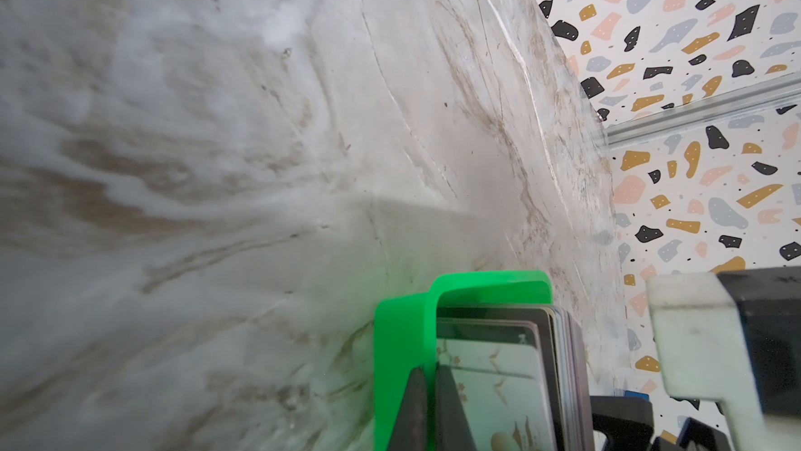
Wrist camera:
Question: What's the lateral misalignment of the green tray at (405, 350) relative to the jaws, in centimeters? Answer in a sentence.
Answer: The lateral shift required before the jaws line up with the green tray is 0.7 cm to the left.

